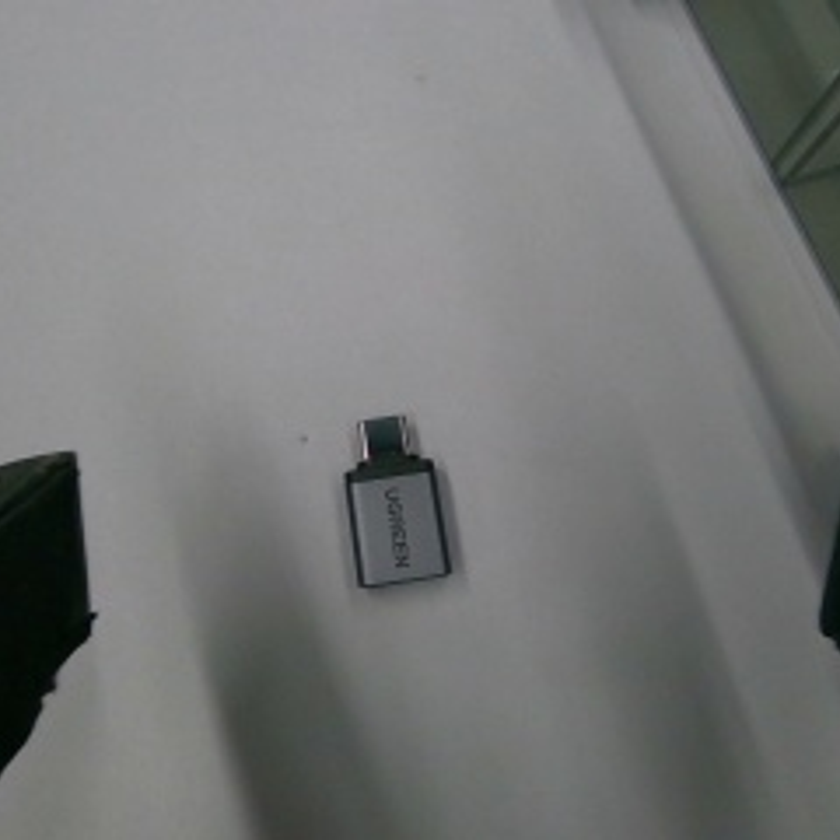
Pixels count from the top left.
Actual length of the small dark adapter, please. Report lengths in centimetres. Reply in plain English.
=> The true length of the small dark adapter, not its pixel size, is 2.6 centimeters.
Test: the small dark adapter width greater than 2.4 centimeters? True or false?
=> false
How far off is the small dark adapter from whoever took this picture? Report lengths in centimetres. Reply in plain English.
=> Measured from the camera, the small dark adapter is 11.7 centimeters away.
